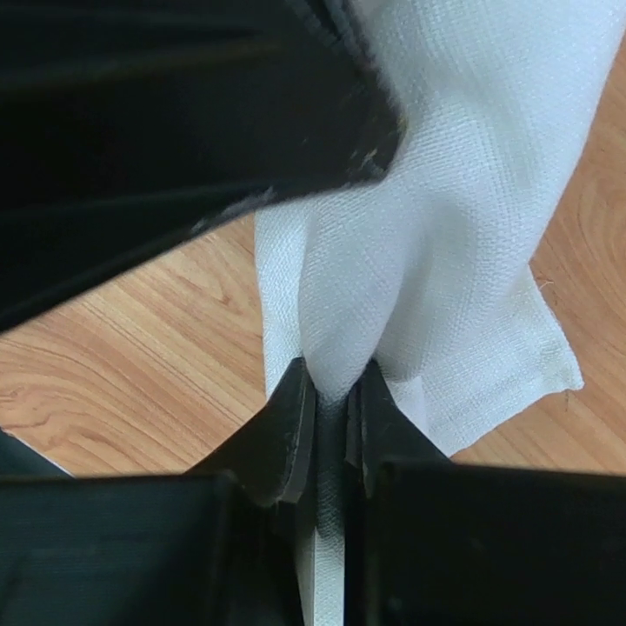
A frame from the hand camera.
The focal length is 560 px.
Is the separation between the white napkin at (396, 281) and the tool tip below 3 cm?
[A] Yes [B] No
B

